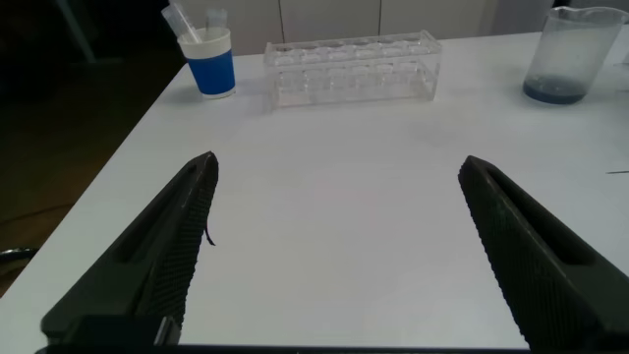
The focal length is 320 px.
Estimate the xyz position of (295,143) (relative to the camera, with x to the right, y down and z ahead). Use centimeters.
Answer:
(-1.7, -4.1, 40.0)

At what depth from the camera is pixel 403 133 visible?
396 mm

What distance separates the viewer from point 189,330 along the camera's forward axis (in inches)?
9.07

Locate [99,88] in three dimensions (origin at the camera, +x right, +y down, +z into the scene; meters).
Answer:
(-1.682, -0.708, 2.536)

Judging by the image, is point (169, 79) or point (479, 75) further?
point (169, 79)

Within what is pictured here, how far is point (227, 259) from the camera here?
0.902ft

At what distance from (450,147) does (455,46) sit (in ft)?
1.07

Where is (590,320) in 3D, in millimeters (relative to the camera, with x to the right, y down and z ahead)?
(58, 29, 64)

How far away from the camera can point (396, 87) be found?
0.46 metres

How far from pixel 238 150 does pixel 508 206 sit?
339 mm

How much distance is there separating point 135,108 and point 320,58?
7.260ft

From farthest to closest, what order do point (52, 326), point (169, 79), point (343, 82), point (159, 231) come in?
point (169, 79), point (343, 82), point (159, 231), point (52, 326)

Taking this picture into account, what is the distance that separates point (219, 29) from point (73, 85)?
9.465 ft

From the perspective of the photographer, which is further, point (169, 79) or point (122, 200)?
point (169, 79)

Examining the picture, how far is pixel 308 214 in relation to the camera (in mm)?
307

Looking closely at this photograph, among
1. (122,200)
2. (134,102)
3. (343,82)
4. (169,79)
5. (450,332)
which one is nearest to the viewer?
(450,332)

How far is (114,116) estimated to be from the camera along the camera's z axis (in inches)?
85.44

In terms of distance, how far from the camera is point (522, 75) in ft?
1.61

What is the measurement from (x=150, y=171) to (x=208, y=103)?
166 millimetres

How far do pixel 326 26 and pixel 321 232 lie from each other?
47.36 inches

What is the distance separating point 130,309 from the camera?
64 mm

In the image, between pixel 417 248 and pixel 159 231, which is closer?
pixel 159 231

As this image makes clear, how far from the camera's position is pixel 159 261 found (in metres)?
0.07
